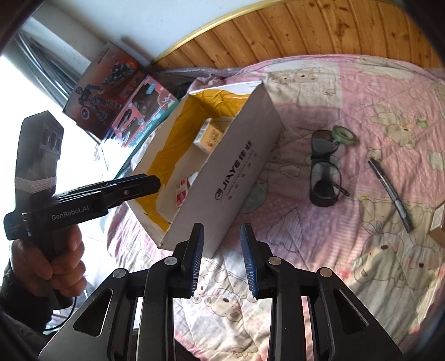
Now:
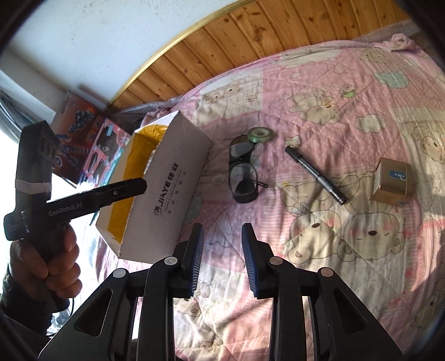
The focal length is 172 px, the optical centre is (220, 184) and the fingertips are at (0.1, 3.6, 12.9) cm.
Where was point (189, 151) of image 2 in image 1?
[264, 130]
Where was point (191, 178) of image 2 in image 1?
[259, 162]
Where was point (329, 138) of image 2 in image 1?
[406, 162]
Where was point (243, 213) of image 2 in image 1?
[318, 217]
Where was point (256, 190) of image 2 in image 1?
[337, 196]
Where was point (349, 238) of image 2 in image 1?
[406, 266]
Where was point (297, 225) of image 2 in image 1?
[369, 244]
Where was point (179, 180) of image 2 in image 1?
[249, 162]
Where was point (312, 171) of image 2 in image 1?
[392, 192]
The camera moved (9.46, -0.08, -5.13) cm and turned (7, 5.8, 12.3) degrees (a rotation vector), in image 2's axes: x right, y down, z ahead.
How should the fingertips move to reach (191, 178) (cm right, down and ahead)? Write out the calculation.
In image 1: (259, 162)
Lens distortion: small
Corrected for the turn = (259, 162) rotated by (-7, -5.8, -12.3) degrees = (238, 177)
Disparity in x = 238 - 191 = 47 px
Pixels from centre = 238 - 220 = 18 px
Depth = (focal length * move right - pixels from centre * move ahead) / disparity = (172 * 9.46 - 18 * (-5.13)) / 47 = (1627.12 - (-92.34)) / 47 = 1719.46 / 47 = 36.6 cm
Right of the camera ≈ -6.2 cm
Down from the camera ≈ -1.1 cm
From the fingertips = (right, down, depth) - fingertips = (-6.2, -1.1, 36.6) - (0.1, 3.6, 12.9) = (-6.3, -4.7, 23.7) cm
Between the fingers? no
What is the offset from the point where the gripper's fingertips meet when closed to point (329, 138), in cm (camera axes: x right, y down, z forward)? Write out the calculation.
In image 1: (406, 162)
Lens distortion: too large to triangulate
Estimated depth ≈ 24.0 cm
Right of the camera ≈ 18.6 cm
Down from the camera ≈ -7.8 cm
From the fingertips = (right, down, depth) - fingertips = (18.6, -7.8, 24.0) - (0.1, 3.6, 12.9) = (18.5, -11.4, 11.1) cm
Between the fingers? no
